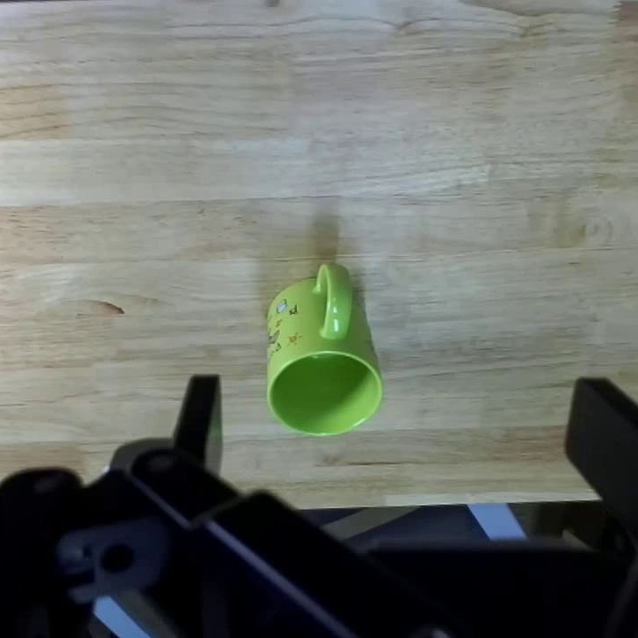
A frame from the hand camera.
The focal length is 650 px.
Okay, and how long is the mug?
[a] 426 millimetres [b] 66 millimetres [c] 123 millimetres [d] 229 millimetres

[c]

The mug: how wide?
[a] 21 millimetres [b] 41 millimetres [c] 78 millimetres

[c]

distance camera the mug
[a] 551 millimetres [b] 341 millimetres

[a]

